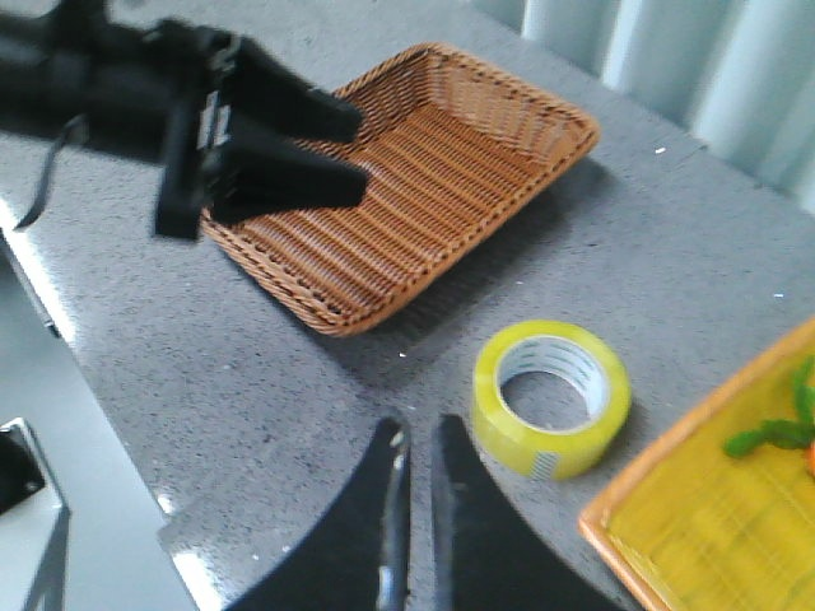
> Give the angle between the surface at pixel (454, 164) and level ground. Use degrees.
1
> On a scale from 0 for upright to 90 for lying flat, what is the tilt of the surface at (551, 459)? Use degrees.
3
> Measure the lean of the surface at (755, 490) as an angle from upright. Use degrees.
87
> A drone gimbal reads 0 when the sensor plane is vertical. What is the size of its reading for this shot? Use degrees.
53
